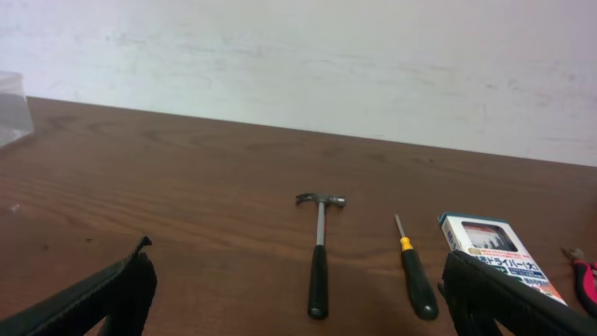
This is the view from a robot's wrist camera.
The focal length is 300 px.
Is the hammer on the gripper's right or left side? Reply in plain English. To reach the hammer, the hand has to go right.
Looking at this frame, how far are the fingertips from the screwdriver in m? Reply in plain English. The gap between the jaw tips and the screwdriver is about 0.237 m.
What is the forward (approach-axis) distance from the jaw tips to the hammer in m? Reply in plain English. The fingertips would draw even with the hammer after a forward move of 0.283 m.
